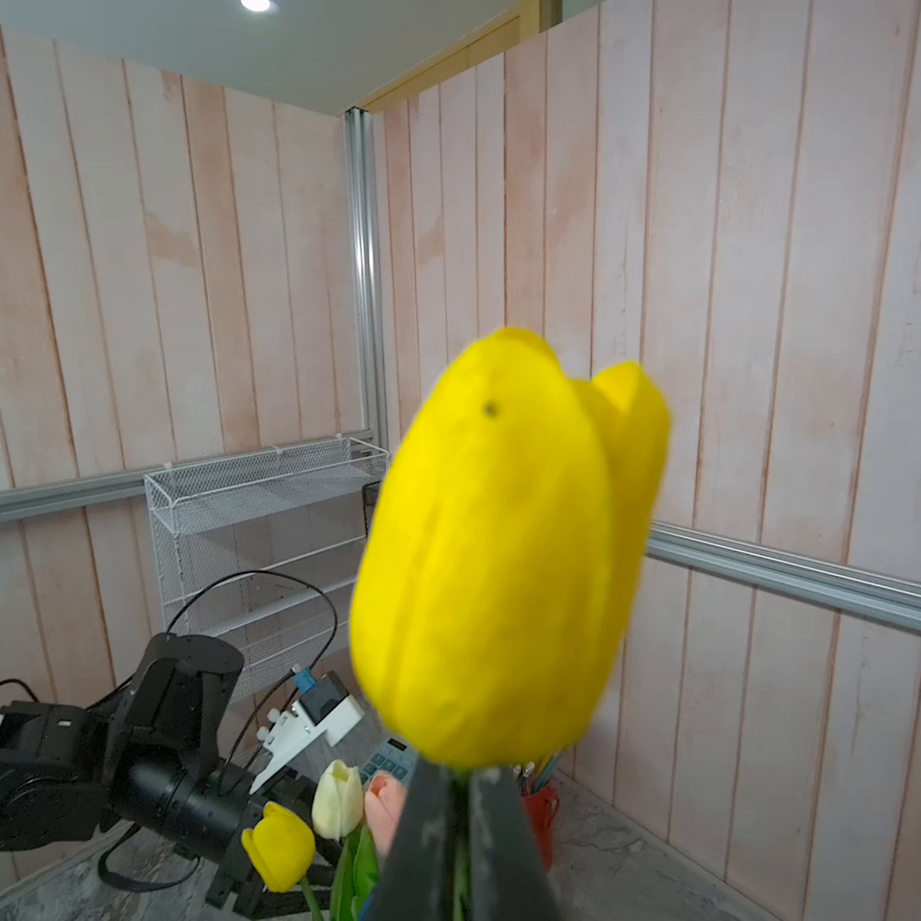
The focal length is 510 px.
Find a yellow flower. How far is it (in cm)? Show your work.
Location: (278, 846)
Edges: (254, 827), (306, 872)
Apparent size = sqrt((306 - 254)^2 + (872 - 827)^2) = 69 px
Real size ≈ 4.4 cm
Distance from the camera = focal length * real size / apparent size = 510 * 4.4 / 69 = 32.5 cm
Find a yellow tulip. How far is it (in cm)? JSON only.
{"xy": [519, 443], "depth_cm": 5.9}
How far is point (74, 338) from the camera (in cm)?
66.4
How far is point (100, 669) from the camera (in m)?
0.722
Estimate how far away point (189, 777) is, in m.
0.386
